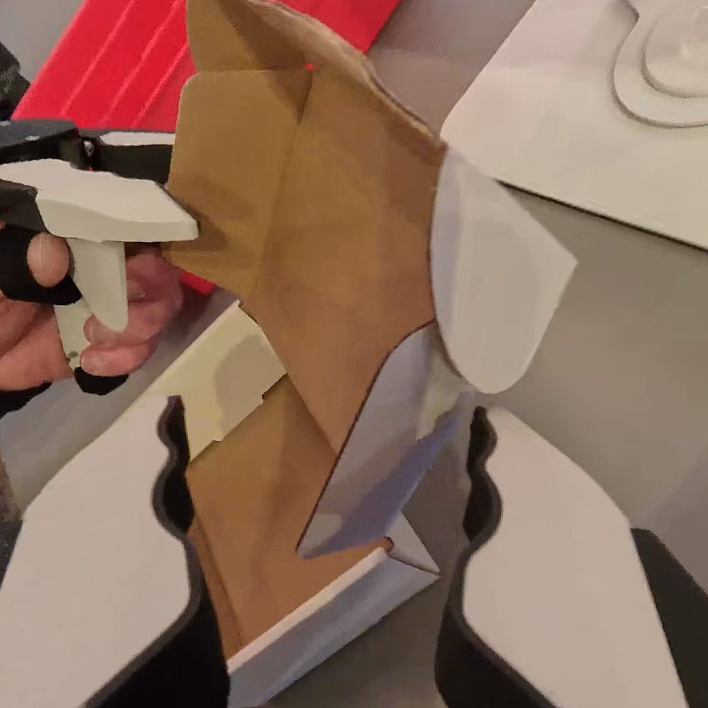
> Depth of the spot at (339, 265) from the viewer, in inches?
About 6.2 inches from the camera.
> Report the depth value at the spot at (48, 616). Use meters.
The spot at (48, 616) sits about 0.065 meters away.
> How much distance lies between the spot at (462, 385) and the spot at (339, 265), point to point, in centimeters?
That's roughly 5.2 centimeters.
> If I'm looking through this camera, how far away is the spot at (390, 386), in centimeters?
I'd say 11.6 centimeters.
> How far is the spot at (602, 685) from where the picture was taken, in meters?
0.061 meters from the camera.
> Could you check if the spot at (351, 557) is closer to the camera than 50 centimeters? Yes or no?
yes
